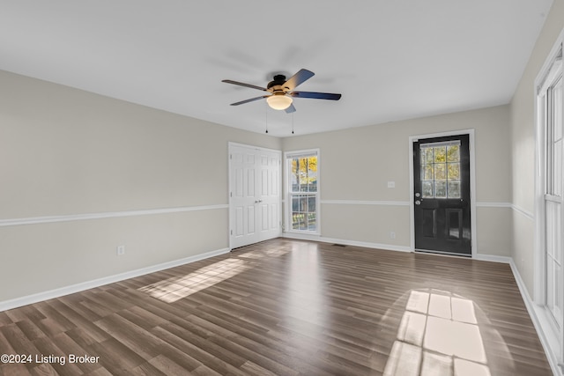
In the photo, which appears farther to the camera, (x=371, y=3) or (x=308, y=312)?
(x=308, y=312)

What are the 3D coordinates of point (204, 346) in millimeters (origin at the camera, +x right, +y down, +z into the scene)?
(-607, 1249, 2205)

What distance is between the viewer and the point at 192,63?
2.86 meters

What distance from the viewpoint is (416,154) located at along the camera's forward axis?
517 centimetres

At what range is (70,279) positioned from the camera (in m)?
3.36

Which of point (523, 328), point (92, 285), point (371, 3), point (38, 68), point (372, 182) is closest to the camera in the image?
point (371, 3)

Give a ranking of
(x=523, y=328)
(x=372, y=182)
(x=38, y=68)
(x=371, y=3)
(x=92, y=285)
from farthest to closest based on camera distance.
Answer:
(x=372, y=182), (x=92, y=285), (x=38, y=68), (x=523, y=328), (x=371, y=3)

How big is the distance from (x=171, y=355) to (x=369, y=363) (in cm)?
145

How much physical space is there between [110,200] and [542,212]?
4780 millimetres

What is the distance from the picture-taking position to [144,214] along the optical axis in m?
4.16

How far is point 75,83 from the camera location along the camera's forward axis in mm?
3338

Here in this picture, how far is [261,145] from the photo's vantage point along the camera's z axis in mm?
6352

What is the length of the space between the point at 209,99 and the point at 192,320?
2.82 meters

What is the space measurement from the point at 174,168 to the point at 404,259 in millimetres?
4109

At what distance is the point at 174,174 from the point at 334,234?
351 cm

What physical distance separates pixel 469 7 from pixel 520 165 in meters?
2.32

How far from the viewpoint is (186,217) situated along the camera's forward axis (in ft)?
15.6

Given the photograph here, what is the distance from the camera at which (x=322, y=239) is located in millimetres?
6273

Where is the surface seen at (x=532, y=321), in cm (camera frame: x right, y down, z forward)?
(223, 119, 249)

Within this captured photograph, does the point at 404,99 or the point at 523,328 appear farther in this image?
the point at 404,99

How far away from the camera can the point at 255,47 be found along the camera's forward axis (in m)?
2.54

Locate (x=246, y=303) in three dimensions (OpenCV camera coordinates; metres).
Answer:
(-0.38, 1.24, 3.00)

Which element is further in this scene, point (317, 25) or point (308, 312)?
point (308, 312)
